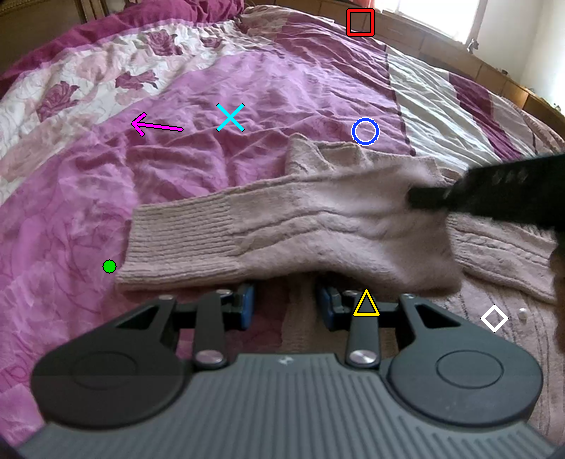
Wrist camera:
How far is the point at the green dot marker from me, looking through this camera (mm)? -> 151
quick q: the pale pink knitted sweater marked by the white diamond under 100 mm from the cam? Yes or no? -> no
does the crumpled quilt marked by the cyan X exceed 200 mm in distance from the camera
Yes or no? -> yes
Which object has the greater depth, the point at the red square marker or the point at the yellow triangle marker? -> point at the red square marker
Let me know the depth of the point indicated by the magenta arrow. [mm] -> 274
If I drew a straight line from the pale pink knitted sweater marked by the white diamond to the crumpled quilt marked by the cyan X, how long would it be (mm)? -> 381
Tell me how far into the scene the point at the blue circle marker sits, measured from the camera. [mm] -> 357
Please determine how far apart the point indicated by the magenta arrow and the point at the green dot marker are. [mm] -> 207
